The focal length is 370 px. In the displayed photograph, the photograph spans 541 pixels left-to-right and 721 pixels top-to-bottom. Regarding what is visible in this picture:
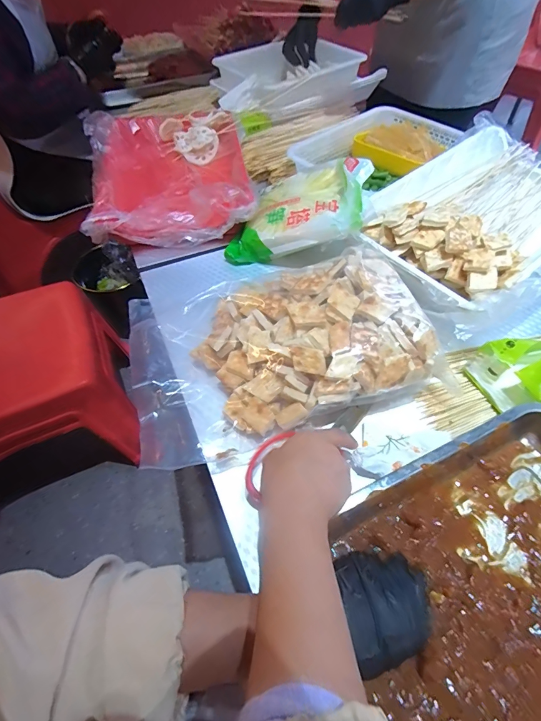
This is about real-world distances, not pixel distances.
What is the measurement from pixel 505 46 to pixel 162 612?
1.391m

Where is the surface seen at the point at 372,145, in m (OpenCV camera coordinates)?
(0.201, -0.425, 0.740)

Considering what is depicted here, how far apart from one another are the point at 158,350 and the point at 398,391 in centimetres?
30.1

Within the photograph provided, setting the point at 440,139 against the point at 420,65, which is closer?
the point at 440,139

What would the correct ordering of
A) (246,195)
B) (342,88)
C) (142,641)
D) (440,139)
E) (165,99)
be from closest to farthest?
(142,641), (246,195), (440,139), (342,88), (165,99)

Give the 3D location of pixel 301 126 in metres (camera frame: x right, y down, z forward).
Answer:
(0.074, -0.561, 0.896)

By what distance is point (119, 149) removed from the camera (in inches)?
29.76

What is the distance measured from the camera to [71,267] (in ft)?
3.810

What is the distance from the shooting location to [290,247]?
59.2 centimetres

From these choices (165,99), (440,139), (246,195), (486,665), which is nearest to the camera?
(486,665)

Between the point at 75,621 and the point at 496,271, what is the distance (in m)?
0.557

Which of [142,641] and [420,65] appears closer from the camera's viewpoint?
[142,641]

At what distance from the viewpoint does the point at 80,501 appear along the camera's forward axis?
957 millimetres

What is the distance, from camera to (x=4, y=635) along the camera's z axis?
20.8 centimetres

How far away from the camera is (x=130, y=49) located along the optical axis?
3.936 feet

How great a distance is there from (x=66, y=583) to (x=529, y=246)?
0.730 metres

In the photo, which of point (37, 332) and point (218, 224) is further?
point (37, 332)

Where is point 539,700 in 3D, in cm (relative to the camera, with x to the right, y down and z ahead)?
(21.5, 27.2, 29.9)

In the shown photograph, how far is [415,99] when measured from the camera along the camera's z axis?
3.571 feet

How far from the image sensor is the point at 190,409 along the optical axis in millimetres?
447

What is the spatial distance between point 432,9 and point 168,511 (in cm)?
140.9

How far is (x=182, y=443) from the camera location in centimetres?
41.4

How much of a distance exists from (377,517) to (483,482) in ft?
0.420
